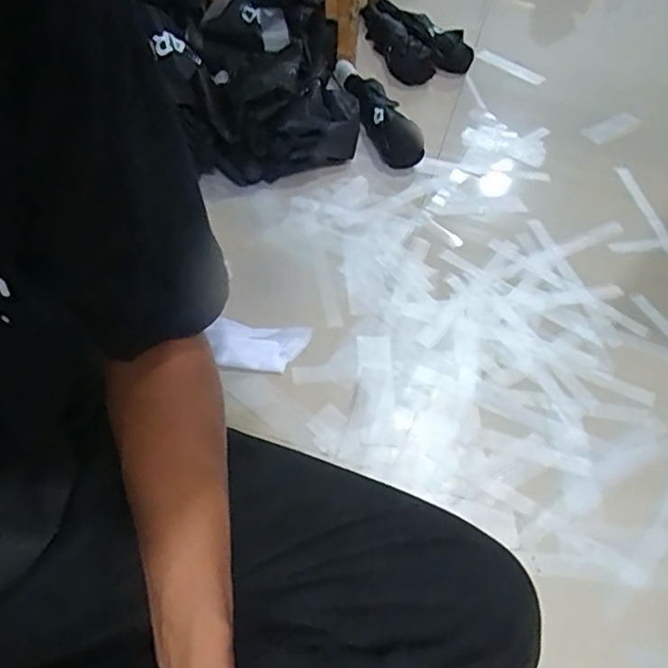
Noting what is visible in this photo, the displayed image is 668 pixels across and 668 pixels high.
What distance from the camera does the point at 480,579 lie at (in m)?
0.356

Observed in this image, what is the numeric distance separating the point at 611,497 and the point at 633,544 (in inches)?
1.91

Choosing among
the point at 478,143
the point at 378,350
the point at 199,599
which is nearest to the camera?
the point at 199,599

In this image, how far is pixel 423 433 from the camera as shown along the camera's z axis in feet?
2.125

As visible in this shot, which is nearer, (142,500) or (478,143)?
(142,500)

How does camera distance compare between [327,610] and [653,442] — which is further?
[653,442]

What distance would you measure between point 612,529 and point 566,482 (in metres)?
0.061

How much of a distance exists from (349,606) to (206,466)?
0.125 metres

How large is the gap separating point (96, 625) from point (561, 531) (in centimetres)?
43.0

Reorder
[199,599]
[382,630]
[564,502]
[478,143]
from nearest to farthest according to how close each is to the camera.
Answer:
[199,599], [382,630], [564,502], [478,143]

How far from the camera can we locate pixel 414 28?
45.56 inches

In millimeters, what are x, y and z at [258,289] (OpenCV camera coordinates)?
(-98, -57, 762)

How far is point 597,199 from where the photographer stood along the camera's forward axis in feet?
3.303

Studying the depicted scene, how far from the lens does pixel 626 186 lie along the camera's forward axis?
3.190 feet

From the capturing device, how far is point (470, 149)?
999 mm

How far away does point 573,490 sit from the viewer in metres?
0.609

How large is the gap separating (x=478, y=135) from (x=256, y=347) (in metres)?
0.588

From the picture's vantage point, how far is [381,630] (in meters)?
0.349

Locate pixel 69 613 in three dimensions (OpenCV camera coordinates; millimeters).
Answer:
(-170, 180, 379)

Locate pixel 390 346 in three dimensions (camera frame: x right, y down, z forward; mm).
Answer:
(69, 15, 711)

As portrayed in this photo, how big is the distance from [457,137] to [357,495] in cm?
78.5

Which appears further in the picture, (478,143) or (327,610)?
(478,143)

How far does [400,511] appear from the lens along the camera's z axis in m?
0.408
